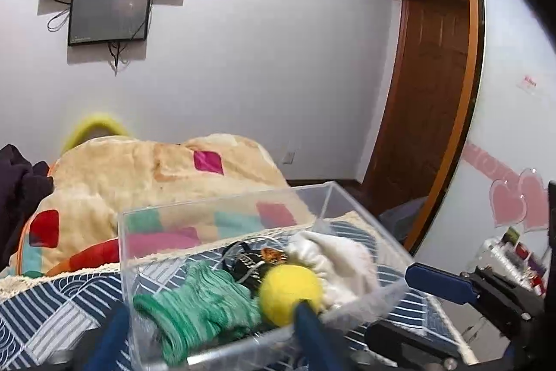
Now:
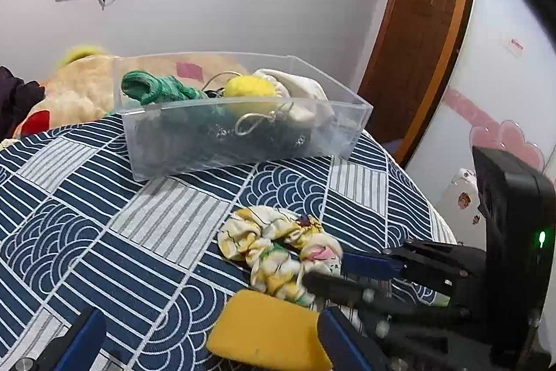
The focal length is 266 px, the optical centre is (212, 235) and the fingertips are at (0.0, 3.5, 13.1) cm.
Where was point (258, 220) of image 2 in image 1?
out of view
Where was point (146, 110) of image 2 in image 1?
[170, 369]
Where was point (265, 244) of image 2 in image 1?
out of view
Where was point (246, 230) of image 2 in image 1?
out of view
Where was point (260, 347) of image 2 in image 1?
out of view
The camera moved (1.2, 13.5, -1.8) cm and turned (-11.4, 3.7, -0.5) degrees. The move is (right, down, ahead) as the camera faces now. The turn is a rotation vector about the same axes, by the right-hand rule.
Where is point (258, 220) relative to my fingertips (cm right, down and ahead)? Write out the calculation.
Match in image 1: out of view, so can't triangulate
Depth by eye ≈ 18.3 cm
Right of the camera = (x − centre x) × depth / focal length = (258 − 212) × 18.3 / 266 = 3.2 cm
Down from the camera = (y − centre y) × depth / focal length = (220 − 235) × 18.3 / 266 = -1.0 cm
From the fingertips = (right, down, depth) − fingertips = (3.2, -1.0, 18.3) − (0.0, 3.5, 13.1) = (3.2, -4.5, 5.2) cm
Would the fingertips close on that exact spot? no
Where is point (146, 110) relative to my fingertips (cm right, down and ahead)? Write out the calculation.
Match in image 1: (170, 369)
Lens distortion: too large to triangulate
Depth by eye ≈ 16.7 cm
Right of the camera ≈ -4.7 cm
Down from the camera ≈ -8.7 cm
From the fingertips = (right, down, depth) − fingertips = (-4.7, -8.7, 16.7) − (0.0, 3.5, 13.1) = (-4.7, -12.2, 3.6) cm
Would the fingertips close on that exact spot? no
